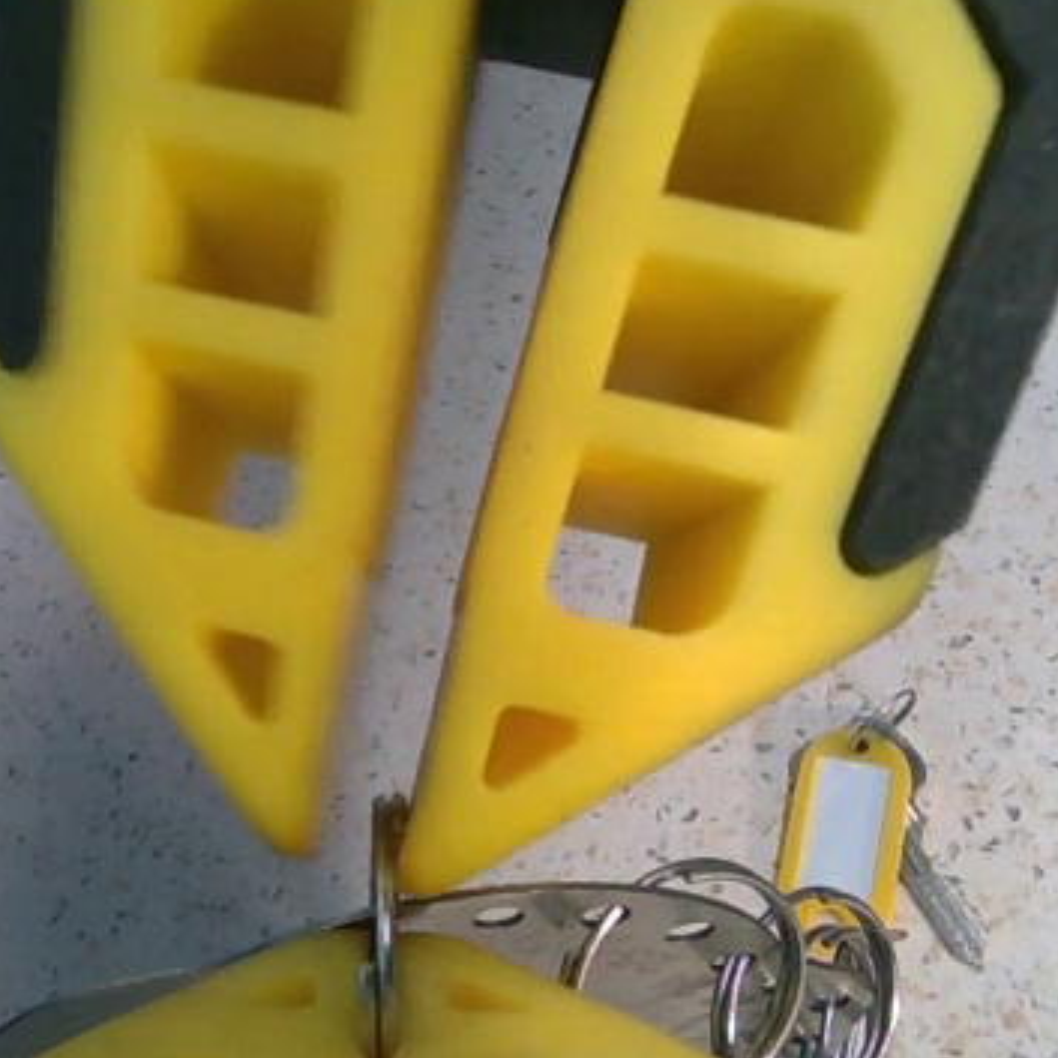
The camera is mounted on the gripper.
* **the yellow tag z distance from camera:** 9.4 inches
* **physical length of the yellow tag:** 1.4 inches
